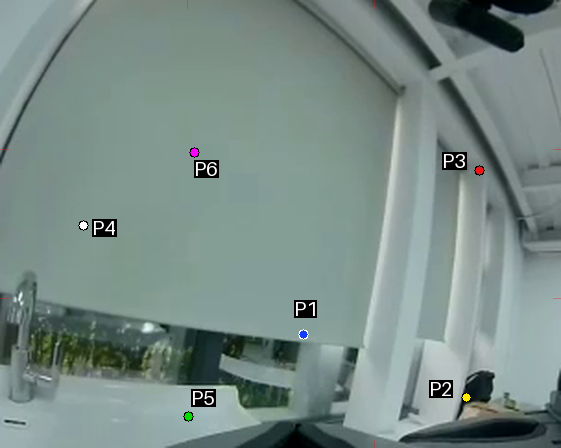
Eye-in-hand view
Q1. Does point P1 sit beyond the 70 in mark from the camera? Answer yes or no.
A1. No.

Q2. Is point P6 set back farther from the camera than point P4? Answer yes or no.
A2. Yes.

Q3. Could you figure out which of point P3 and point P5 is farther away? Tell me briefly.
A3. Point P3 is deeper.

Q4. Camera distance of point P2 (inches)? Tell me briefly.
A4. About 61 in.

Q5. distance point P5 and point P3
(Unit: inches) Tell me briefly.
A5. Roughly 102 in.

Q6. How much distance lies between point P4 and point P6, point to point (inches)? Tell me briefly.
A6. approx 15 in

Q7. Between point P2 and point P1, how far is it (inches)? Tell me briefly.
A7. roughly 62 in

